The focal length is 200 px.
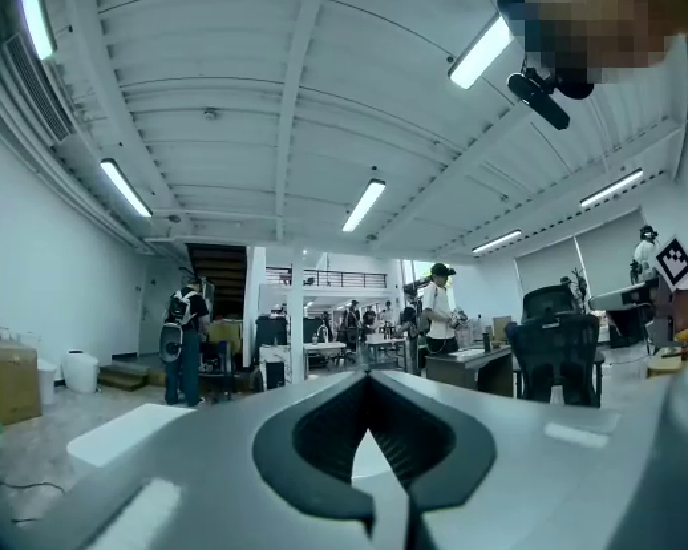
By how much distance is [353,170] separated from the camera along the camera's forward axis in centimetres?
231.9

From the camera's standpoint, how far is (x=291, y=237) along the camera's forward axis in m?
3.925

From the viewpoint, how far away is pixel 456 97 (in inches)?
49.80

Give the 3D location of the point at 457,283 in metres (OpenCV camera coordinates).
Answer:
(3.086, 0.238, 4.944)

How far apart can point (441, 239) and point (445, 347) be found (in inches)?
119.91

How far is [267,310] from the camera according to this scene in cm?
476.7

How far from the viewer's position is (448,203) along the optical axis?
290.5cm

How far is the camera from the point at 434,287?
79.06 inches

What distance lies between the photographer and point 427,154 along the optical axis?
6.506ft

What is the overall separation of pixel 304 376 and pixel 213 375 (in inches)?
60.95

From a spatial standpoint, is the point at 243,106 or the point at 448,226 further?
the point at 448,226

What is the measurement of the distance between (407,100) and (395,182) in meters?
1.170

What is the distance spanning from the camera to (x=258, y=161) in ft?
6.935

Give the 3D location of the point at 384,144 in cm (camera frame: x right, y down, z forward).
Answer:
(40.7, -141.2, 190.1)

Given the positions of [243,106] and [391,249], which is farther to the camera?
[391,249]

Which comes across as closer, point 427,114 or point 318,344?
point 427,114

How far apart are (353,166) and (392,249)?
8.238ft

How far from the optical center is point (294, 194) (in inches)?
109.47

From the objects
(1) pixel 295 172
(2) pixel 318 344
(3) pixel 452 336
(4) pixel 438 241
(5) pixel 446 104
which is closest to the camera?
(5) pixel 446 104

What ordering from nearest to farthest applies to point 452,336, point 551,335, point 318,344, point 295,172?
point 551,335
point 452,336
point 295,172
point 318,344

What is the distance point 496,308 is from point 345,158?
5120 mm

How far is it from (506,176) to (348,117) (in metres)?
2.263

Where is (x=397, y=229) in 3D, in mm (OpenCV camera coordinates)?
(928, -806, 3359)
